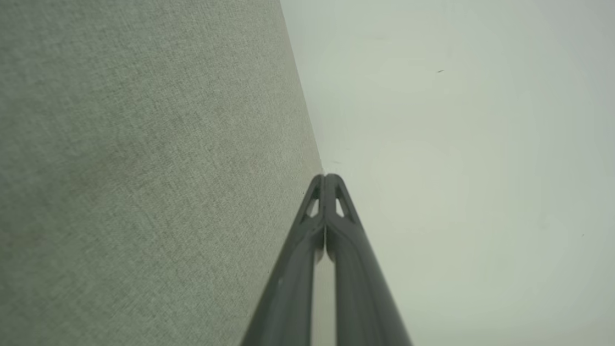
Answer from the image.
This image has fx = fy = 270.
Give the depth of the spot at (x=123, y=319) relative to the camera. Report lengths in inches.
about 5.6 inches
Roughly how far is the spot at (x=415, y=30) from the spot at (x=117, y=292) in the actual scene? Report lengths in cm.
about 58.8 centimeters
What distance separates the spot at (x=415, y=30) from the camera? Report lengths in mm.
about 504 millimeters
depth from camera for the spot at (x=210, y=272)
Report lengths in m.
about 0.203 meters
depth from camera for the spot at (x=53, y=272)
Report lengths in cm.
about 11.6 centimeters
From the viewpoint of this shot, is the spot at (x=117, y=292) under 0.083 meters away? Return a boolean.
false
